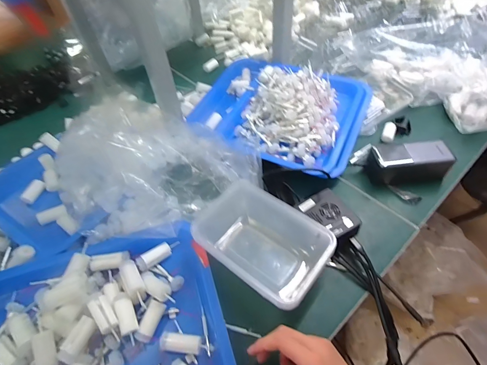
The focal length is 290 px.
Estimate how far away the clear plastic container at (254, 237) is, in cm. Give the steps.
Edges: (207, 205), (316, 280)
True size ≈ 18.6 cm
Size in pixels = √((316 − 207)² + (280 − 205)²) = 132 px
Distance = focal length × true size ÷ size in pixels = 290 × 18.6 ÷ 132 = 40.9 cm
